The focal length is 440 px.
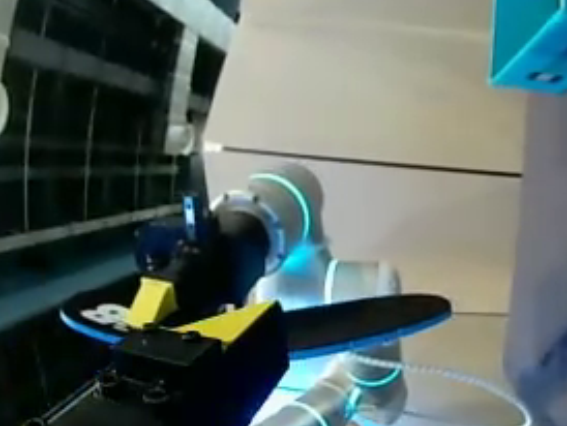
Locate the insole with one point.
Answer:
(296, 321)

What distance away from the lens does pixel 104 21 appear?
4.207 meters

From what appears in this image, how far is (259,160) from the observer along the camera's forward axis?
1869 millimetres

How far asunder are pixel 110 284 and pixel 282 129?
4.167 meters

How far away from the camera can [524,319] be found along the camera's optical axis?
2.682ft

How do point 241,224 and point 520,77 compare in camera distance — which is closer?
point 241,224

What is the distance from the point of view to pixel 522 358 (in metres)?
0.799

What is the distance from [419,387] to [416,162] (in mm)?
1156

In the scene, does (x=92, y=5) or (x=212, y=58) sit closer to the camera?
(x=92, y=5)

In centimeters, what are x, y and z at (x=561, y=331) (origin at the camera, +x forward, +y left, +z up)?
(61.1, -44.9, -22.1)

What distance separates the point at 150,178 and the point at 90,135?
148.6 cm

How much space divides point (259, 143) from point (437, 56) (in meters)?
0.863

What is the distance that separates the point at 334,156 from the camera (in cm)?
178.6

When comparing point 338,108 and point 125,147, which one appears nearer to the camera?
point 338,108

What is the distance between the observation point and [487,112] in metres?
1.633

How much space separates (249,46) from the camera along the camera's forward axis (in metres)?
1.932

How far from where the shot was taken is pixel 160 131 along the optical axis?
5.984 m

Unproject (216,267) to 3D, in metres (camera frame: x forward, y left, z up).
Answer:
(0.362, 0.058, -0.046)
